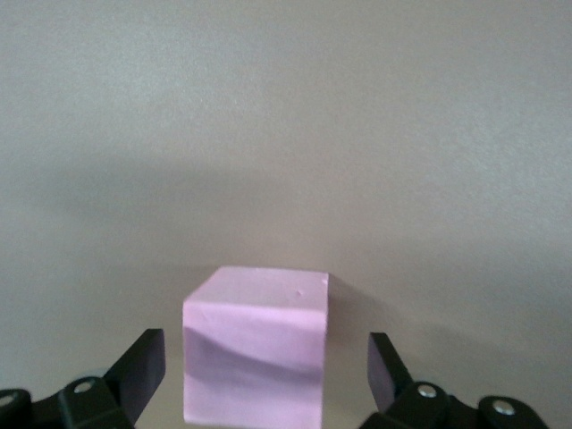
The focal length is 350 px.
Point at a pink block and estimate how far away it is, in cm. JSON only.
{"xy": [255, 321], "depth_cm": 14.4}
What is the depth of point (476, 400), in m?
0.197
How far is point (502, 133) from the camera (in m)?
0.178
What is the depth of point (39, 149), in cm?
21.0
